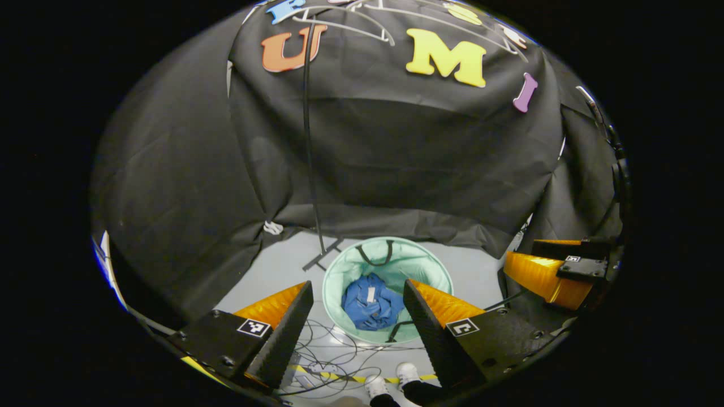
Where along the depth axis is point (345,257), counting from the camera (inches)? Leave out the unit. 18.5
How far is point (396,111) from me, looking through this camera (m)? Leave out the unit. 0.548
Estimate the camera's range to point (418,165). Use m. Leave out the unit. 0.702
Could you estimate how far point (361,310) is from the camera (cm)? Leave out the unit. 53.1
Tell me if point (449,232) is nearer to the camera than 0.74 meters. No.
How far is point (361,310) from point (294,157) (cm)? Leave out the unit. 73.9
